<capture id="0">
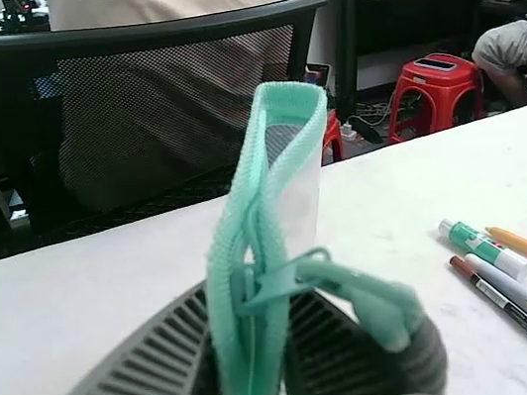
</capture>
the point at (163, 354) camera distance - 93 millimeters
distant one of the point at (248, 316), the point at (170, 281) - the point at (170, 281)
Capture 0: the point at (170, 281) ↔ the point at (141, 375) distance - 296 millimeters
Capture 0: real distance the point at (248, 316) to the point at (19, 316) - 345 millimeters
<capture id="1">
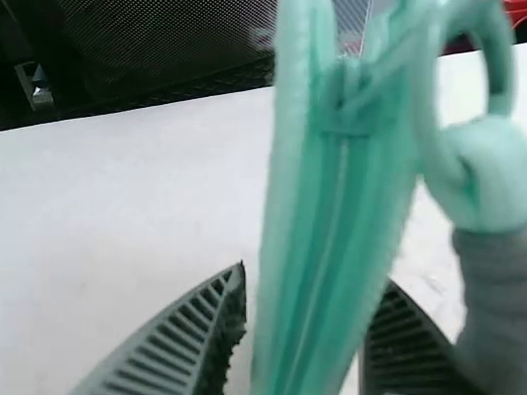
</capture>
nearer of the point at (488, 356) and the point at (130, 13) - the point at (488, 356)
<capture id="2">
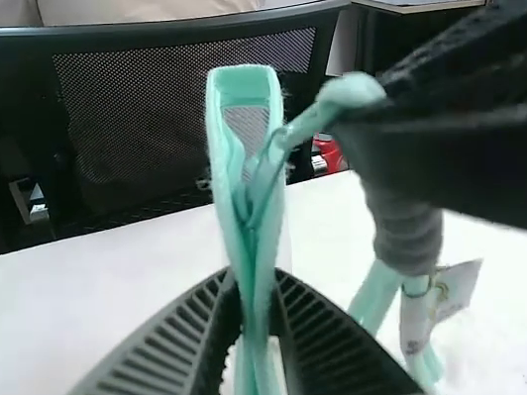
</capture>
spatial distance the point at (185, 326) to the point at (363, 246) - 313 millimeters
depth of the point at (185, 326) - 107 millimeters
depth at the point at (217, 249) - 420 millimeters
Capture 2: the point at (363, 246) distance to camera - 400 millimeters
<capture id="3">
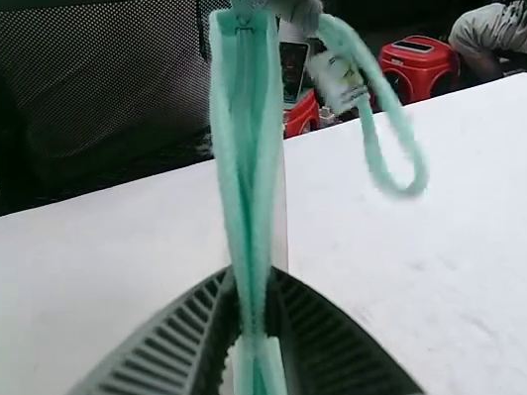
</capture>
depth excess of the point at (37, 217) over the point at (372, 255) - 79 millimeters
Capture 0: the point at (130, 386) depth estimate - 86 millimeters
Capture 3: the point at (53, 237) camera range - 414 millimeters
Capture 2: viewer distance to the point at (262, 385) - 131 millimeters
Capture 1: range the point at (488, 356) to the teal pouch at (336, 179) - 39 millimeters
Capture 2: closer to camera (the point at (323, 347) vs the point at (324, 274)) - the point at (323, 347)
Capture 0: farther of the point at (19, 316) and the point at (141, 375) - the point at (19, 316)
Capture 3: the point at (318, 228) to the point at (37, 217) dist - 273 millimeters
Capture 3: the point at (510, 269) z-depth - 344 millimeters
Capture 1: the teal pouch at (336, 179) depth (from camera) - 83 millimeters
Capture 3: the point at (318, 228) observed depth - 399 millimeters
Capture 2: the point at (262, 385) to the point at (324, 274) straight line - 249 millimeters
